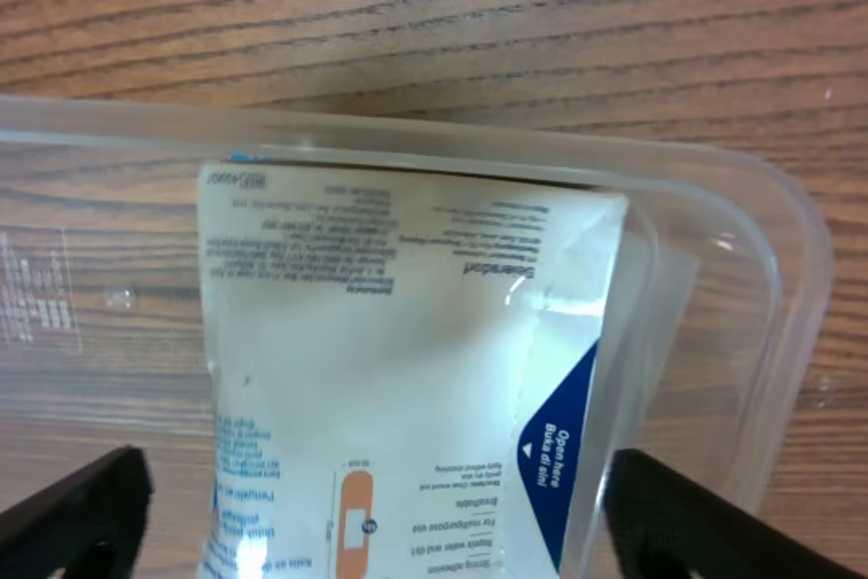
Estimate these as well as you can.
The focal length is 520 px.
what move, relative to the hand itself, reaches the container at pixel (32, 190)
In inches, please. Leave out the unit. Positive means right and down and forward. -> [-4.6, -1.1, +4.1]
